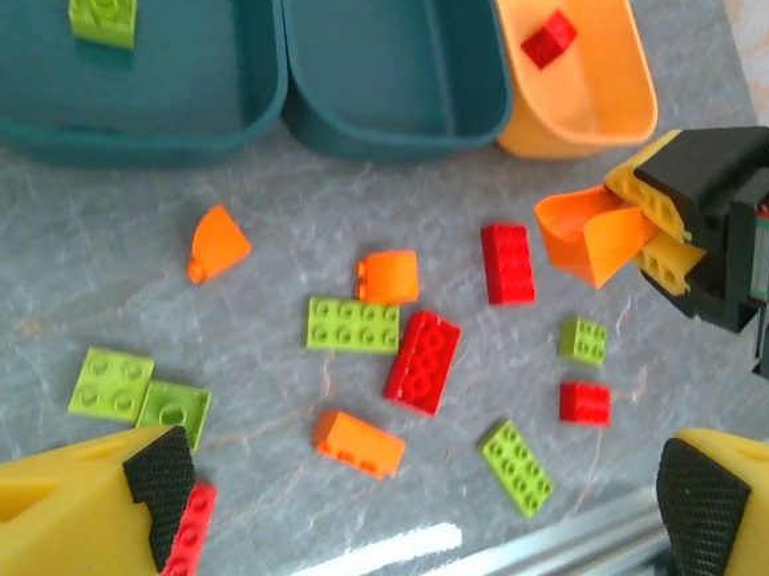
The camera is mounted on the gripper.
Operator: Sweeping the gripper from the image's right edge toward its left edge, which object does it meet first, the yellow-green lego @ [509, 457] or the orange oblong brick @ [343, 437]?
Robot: The yellow-green lego.
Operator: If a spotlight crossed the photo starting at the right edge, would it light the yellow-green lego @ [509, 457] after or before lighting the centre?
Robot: Before.
